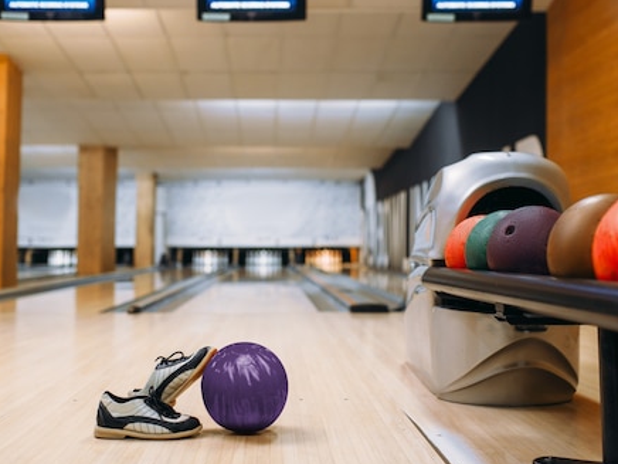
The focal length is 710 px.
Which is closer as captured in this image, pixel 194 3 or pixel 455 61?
pixel 194 3

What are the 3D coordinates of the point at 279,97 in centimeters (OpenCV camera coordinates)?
(-30, -140, 735)

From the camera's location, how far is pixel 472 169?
2.19 meters

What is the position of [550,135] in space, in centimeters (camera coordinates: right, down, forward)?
(168, -67, 488)

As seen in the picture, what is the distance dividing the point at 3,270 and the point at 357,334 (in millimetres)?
3927

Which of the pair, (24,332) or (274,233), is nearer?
(24,332)

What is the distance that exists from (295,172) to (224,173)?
1.59 meters

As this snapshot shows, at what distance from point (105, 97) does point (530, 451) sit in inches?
265

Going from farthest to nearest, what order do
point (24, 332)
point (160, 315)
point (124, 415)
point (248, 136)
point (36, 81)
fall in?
point (248, 136)
point (36, 81)
point (160, 315)
point (24, 332)
point (124, 415)

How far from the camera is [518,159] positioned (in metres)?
2.17

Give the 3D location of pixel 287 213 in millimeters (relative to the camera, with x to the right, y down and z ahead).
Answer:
(-503, -426, 16313)

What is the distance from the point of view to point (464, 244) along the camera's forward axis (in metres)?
2.02

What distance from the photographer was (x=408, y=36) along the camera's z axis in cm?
567

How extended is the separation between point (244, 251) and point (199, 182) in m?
2.17

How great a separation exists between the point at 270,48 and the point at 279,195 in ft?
34.0

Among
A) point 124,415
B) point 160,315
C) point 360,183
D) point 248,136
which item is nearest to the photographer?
point 124,415

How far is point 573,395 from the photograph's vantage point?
2.16 meters

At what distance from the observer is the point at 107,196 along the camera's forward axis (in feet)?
35.6

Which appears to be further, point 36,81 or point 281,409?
point 36,81

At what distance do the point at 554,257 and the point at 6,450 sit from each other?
1.24 metres

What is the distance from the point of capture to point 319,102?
27.4 ft

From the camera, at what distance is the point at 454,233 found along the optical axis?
6.91ft

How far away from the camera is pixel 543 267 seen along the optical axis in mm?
1553
